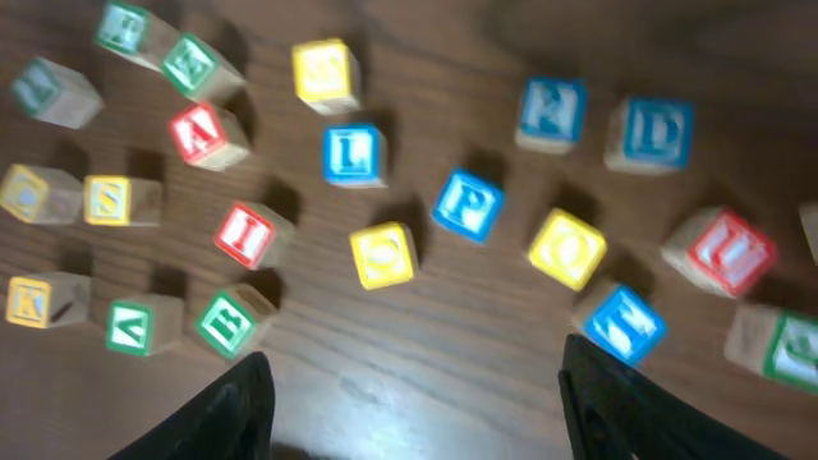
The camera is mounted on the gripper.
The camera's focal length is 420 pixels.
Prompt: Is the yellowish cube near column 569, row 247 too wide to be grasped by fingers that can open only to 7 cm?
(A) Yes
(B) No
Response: (B)

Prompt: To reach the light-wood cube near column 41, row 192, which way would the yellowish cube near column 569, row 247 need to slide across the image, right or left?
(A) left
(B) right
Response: (A)

